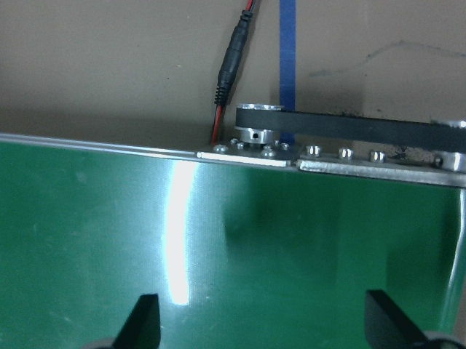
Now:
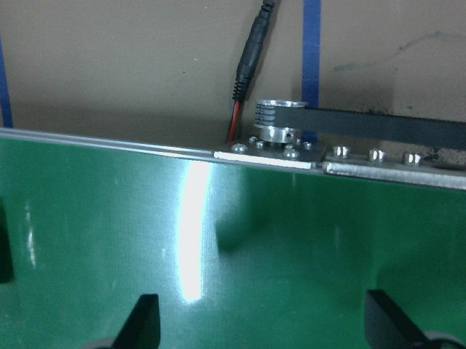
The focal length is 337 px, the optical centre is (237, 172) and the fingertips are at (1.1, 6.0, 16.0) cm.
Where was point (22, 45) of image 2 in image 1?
[10, 51]
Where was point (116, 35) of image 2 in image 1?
[102, 43]
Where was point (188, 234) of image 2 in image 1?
[175, 233]
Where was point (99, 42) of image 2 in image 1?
[85, 49]
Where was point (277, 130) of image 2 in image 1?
[256, 132]
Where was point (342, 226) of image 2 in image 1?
[321, 220]
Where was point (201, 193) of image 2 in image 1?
[187, 191]
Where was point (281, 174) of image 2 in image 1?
[260, 171]
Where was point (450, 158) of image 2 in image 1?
[416, 156]
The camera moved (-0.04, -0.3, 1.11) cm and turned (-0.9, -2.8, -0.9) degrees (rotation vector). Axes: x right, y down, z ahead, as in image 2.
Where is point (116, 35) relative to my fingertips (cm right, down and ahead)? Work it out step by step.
In image 1: (102, 43)
Lens distortion: small
Without the rotation = (102, 43) rotated by (0.9, 2.8, 0.9) degrees = (122, 37)
Shift in x = 122 - 116 = 6 px, too small to triangulate
Depth by eye ~ 23.2 cm
Right of the camera = (x - centre x) * depth / focal length = (116 - 237) * 23.2 / 337 = -8.3 cm
Down from the camera = (y - centre y) * depth / focal length = (35 - 172) * 23.2 / 337 = -9.4 cm
From the fingertips = (right, down, depth) - fingertips = (-8.3, -9.4, 23.2) - (1.1, 6.0, 16.0) = (-9.4, -15.4, 7.2) cm
Between the fingers? no
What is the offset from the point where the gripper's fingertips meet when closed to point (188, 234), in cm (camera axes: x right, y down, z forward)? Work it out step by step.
In image 1: (175, 233)
Lens distortion: small
Without the rotation = (175, 233) rotated by (0.9, 2.8, 0.9) degrees = (191, 226)
Shift in y = 226 - 234 = -8 px, too small to triangulate
Depth by eye ~ 17.0 cm
Right of the camera = (x - centre x) * depth / focal length = (188 - 237) * 17.0 / 337 = -2.5 cm
Down from the camera = (y - centre y) * depth / focal length = (234 - 172) * 17.0 / 337 = 3.1 cm
From the fingertips = (right, down, depth) - fingertips = (-2.5, 3.1, 17.0) - (1.1, 6.0, 16.0) = (-3.6, -2.9, 1.0) cm
Between the fingers? no
